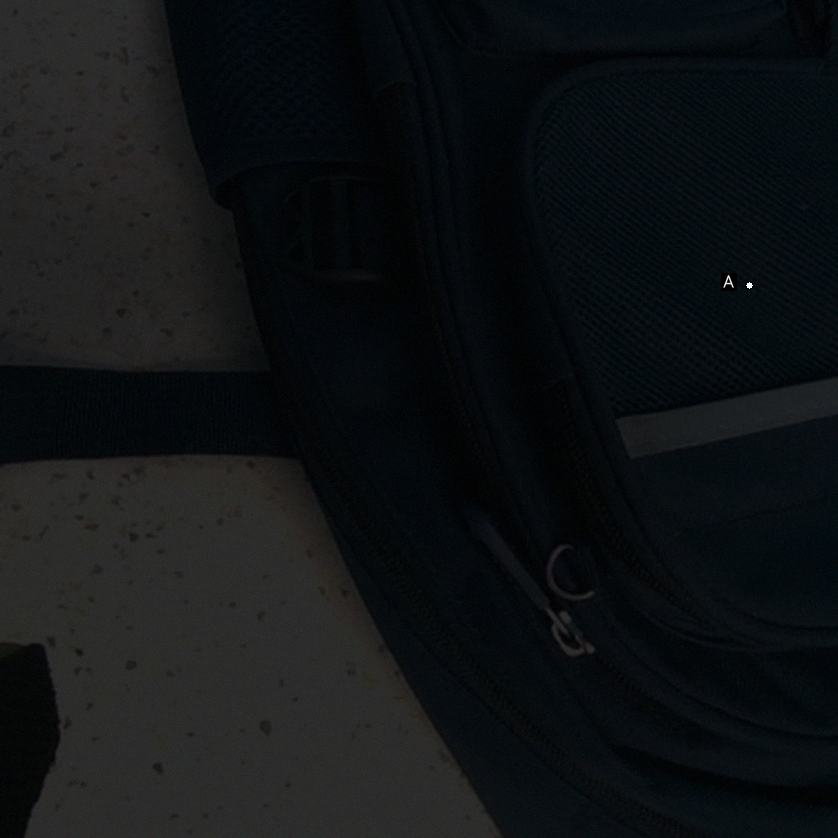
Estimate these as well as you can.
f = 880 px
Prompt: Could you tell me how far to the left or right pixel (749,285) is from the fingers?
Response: 7.6 centimeters right

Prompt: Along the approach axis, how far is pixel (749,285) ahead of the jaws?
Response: 15.7 centimeters

